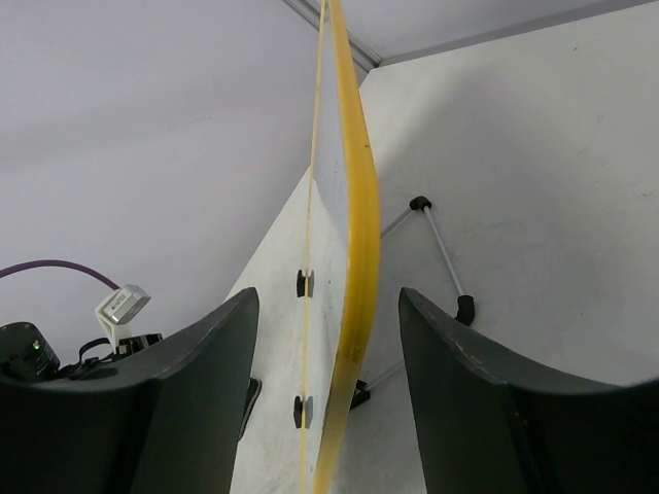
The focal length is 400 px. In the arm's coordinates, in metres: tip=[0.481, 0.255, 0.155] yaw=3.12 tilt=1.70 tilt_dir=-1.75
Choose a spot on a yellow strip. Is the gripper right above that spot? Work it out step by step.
Yellow strip: at (360, 170)
Where the gripper would land: (542, 421)
Gap right in the picture ≈ 0.057 m (measured parallel to the ground, though from here the point appears left of the landing spot)
Gap up in the picture ≈ -0.024 m (measured parallel to the ground, though from here the point appears above the landing spot)
Picture right, in the arm's axes = (cos(yaw), sin(yaw)) = (cos(3.12), sin(3.12)) = (-1.000, 0.022)
Picture up, in the arm's axes = (-sin(yaw), cos(yaw)) = (-0.022, -1.000)
Move = gap right * picture right + gap up * picture up = 0.057 * (-1.000, 0.022) + (-0.024) * (-0.022, -1.000) = (-0.056, 0.025) m
Target = tip + move = (0.481, 0.255) + (-0.056, 0.025) = (0.425, 0.280) m
Length of the move = sqrt((-0.056)^2 + 0.025^2) = 0.061 m
Lined up (within 0.02 m)? 0.061 >= 0.02, so no
